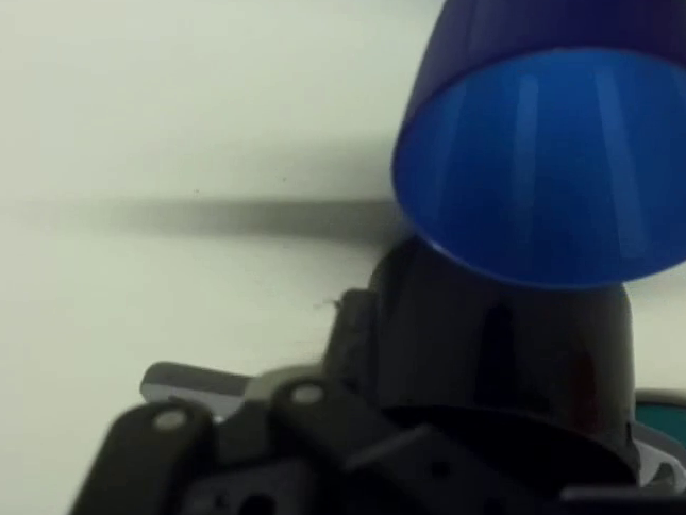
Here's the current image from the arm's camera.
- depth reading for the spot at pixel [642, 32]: 5.3 in
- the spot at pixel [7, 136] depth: 11.9 in
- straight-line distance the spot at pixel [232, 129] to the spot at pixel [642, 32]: 6.8 in
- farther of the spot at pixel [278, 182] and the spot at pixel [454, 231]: the spot at pixel [278, 182]
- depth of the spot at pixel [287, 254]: 13.4 in
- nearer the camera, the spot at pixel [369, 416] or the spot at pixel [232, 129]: the spot at pixel [369, 416]
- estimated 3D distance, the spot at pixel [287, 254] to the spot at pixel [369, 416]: 9.1 in
